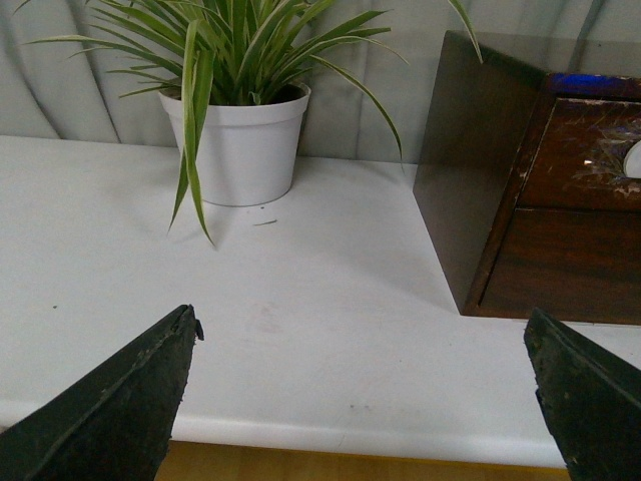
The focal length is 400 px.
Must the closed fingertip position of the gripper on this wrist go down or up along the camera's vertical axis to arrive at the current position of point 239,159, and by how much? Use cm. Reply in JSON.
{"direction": "up", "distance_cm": 12.0}

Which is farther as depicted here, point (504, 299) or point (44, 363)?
point (504, 299)

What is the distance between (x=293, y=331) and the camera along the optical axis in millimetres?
339

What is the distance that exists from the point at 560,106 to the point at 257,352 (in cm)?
27.6

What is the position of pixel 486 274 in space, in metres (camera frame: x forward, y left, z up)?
(0.334, -0.139, -0.023)

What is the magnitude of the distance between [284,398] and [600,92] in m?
0.29

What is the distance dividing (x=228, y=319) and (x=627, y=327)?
0.36m

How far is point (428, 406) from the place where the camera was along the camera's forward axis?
0.28 meters

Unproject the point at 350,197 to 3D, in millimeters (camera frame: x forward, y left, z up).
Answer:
(556, -41, 67)

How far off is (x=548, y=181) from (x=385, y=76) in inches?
13.87

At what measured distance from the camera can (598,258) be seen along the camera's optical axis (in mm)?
319

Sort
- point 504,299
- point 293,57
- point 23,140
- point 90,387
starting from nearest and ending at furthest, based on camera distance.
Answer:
point 90,387 → point 504,299 → point 293,57 → point 23,140

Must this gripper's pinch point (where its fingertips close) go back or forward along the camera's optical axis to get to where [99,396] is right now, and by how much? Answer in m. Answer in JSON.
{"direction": "back", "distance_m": 0.035}

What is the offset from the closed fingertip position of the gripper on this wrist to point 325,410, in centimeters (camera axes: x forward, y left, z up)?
(17.5, 0.7, -9.5)

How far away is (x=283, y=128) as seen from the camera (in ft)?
1.55

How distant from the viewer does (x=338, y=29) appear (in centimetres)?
45.8

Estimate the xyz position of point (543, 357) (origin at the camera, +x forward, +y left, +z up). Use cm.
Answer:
(9.2, -5.2, -2.6)

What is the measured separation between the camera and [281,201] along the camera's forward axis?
1.760 ft

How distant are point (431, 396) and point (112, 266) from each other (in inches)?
12.75

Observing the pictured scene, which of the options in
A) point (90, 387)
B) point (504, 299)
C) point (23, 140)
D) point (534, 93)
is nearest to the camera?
point (90, 387)

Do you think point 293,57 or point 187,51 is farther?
point 293,57

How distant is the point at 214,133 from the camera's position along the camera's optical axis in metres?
0.44

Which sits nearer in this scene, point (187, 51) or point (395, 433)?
point (395, 433)

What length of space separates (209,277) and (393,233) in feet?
0.72

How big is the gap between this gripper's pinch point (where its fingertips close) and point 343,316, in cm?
26.0

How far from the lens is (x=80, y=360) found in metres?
0.30

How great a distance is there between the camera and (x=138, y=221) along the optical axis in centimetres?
47.5
